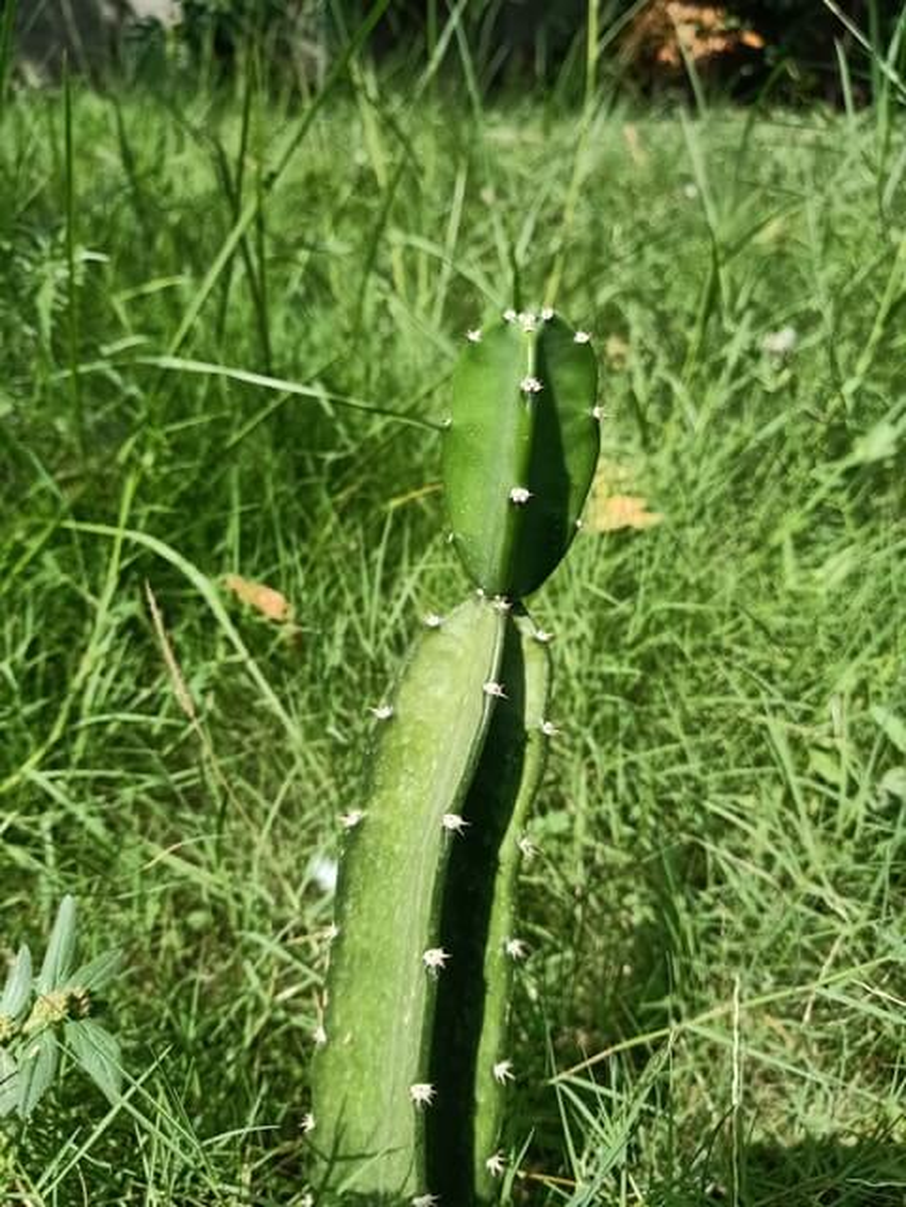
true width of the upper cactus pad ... 6.1 centimetres
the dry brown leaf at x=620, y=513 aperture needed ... 2.0 centimetres
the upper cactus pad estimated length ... 11.1 centimetres
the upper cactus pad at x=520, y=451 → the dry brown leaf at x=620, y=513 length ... 43.9 centimetres
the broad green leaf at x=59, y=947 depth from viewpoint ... 79.8 centimetres
